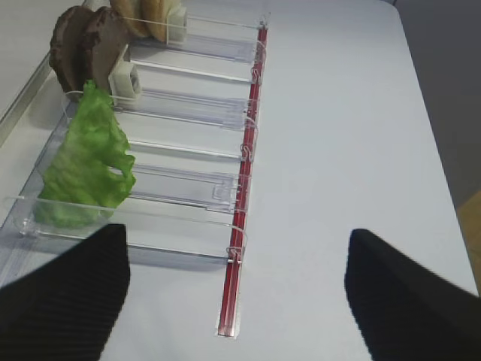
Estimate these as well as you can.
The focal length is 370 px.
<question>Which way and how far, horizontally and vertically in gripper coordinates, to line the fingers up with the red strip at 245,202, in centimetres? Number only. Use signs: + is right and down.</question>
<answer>[0.4, 8.2]</answer>
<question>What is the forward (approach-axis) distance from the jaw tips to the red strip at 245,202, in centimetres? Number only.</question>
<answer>19.2</answer>
